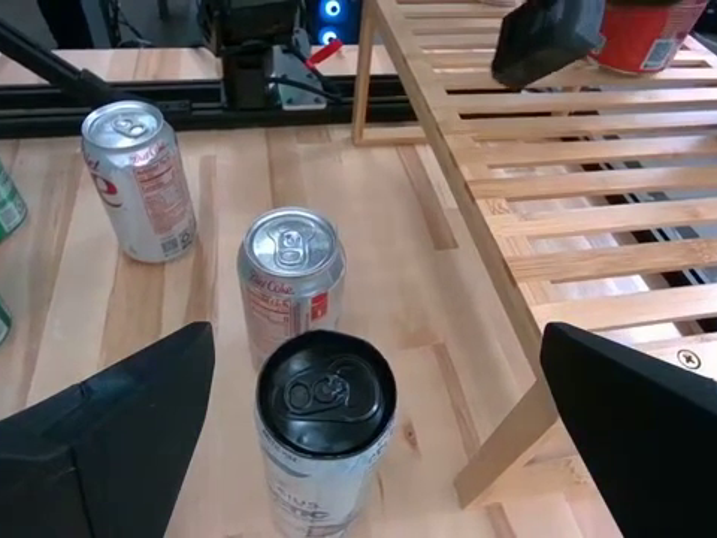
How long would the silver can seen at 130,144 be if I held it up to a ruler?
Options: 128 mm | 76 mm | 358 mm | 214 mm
128 mm

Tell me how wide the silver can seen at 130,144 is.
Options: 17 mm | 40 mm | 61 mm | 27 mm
61 mm

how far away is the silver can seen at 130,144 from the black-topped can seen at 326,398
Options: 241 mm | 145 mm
241 mm

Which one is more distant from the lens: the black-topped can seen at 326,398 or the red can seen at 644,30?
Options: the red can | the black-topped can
the red can

